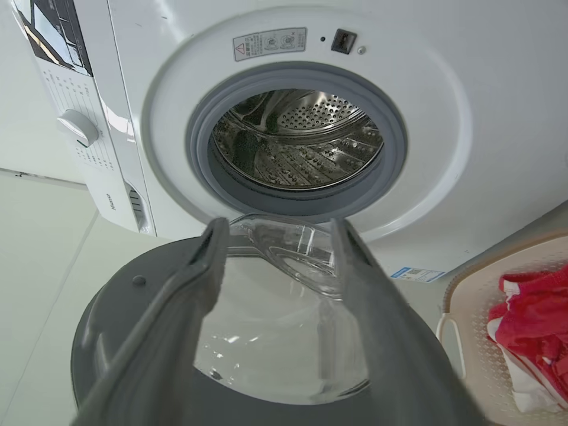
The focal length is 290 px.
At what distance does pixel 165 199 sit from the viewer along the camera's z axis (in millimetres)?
541

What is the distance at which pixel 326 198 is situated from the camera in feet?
2.015

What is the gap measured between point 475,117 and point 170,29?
0.362 metres

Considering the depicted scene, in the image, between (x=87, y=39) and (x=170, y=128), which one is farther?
(x=170, y=128)

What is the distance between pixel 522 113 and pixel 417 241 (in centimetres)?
31.5

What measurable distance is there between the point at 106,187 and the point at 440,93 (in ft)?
1.830

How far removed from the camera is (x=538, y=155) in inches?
15.81

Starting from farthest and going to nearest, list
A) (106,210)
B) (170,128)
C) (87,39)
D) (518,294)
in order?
(106,210) > (518,294) > (170,128) > (87,39)

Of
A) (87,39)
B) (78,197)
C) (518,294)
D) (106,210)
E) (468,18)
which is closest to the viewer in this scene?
(468,18)

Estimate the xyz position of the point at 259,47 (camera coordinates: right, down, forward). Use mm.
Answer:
(-28, -182, 317)

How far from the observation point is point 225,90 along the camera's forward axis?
36.1 cm

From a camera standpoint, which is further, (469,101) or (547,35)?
(469,101)

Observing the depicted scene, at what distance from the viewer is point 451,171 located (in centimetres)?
45.0

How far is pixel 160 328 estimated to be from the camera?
6.9cm

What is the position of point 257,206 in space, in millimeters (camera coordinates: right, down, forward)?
(-55, -14, 589)

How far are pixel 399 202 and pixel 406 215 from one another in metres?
0.038

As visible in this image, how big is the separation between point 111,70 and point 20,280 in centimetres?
115.0

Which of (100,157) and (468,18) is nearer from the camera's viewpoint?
(468,18)

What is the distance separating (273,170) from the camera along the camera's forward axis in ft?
2.643

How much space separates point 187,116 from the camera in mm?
394

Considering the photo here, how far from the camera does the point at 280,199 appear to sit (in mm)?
621

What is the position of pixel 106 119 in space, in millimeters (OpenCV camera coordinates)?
(-251, -133, 400)

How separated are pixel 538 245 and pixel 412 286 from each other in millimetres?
523
